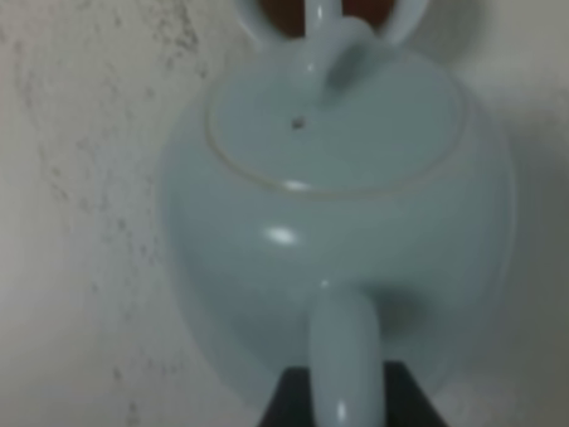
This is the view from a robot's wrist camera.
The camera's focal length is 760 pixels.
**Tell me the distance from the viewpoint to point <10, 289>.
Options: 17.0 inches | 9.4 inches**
9.4 inches

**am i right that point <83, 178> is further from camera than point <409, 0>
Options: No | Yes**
Yes

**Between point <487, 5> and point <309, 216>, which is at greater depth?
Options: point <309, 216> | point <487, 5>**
point <487, 5>

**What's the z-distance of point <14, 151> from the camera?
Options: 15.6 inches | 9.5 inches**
9.5 inches

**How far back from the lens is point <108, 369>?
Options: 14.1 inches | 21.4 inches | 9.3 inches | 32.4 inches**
9.3 inches

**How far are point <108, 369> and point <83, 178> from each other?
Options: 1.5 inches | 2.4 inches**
2.4 inches

